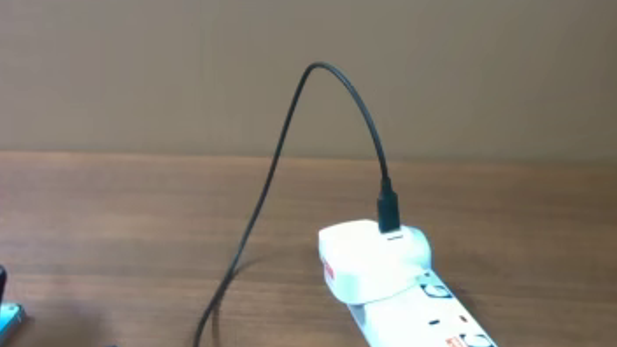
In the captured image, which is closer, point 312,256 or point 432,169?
point 312,256

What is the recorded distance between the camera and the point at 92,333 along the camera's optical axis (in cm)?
40.4

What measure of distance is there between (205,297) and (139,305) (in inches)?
1.80

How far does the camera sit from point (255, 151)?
2.206 ft

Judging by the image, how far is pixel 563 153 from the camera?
608 millimetres

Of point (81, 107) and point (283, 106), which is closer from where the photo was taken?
point (283, 106)

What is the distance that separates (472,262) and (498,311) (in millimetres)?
63

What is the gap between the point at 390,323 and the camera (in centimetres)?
35.0

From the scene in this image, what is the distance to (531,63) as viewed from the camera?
22.54 inches

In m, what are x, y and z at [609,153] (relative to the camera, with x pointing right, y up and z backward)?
(0.339, 0.023, -0.598)

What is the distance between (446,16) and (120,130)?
1.275ft

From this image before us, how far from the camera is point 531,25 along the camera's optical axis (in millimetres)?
556

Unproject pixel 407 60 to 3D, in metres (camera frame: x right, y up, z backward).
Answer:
(0.106, 0.120, -0.595)

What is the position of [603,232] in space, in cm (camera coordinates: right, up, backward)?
(26.2, -5.2, -47.0)

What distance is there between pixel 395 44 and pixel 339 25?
0.201 ft

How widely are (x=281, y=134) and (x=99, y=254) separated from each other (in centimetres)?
23.2

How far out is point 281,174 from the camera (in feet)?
2.035

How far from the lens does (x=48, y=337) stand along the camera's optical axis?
404 millimetres

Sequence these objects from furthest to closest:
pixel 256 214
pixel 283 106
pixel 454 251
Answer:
pixel 283 106
pixel 256 214
pixel 454 251

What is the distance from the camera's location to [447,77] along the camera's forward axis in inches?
23.44

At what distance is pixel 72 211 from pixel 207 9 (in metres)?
0.238

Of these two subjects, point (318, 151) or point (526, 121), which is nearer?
point (526, 121)

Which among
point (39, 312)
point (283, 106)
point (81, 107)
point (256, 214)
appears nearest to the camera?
point (39, 312)
